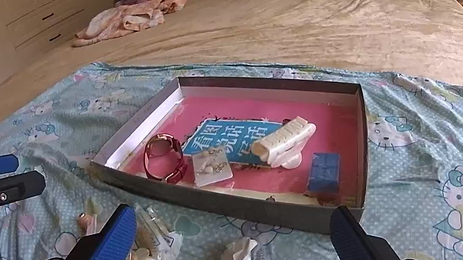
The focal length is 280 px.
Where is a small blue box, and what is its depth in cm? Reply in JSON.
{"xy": [325, 164], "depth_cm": 26.8}
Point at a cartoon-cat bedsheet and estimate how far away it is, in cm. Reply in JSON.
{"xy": [451, 207], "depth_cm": 21.3}
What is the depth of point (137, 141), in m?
0.39
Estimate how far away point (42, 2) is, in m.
1.74
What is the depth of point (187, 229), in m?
0.27
